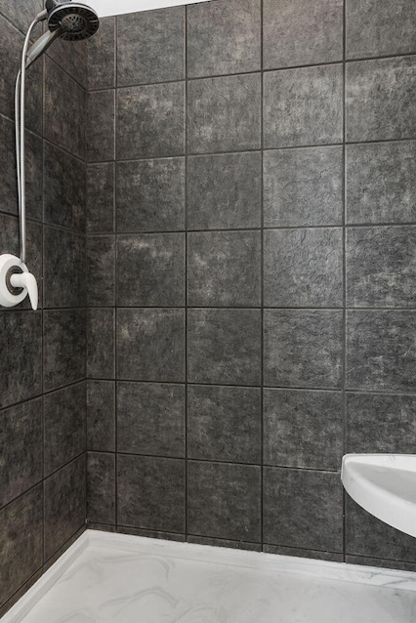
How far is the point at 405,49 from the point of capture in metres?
1.63

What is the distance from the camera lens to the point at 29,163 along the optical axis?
5.14ft

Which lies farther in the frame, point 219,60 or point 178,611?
point 219,60

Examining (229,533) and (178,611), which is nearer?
(178,611)

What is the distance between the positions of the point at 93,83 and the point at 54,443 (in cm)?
135

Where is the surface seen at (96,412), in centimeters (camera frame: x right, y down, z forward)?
(-43, 39, 193)

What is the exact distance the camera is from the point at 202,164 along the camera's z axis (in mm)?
1798

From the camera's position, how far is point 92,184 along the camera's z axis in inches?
75.4

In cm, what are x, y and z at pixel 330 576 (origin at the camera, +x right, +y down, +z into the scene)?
(42, 91, 170)

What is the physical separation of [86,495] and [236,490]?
60 centimetres

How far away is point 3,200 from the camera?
4.70ft

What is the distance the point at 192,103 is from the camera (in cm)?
181

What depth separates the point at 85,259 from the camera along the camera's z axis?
75.4 inches

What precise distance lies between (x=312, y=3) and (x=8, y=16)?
0.99 metres

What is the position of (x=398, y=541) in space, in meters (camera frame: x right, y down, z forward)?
(0.64, 0.77, 1.66)

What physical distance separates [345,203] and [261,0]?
785 millimetres

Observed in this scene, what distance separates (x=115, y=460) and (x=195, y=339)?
0.57m

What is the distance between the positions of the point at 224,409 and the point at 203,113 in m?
1.07

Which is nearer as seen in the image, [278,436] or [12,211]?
[12,211]

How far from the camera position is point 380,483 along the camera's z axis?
1460 millimetres

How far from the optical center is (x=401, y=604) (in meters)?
1.55
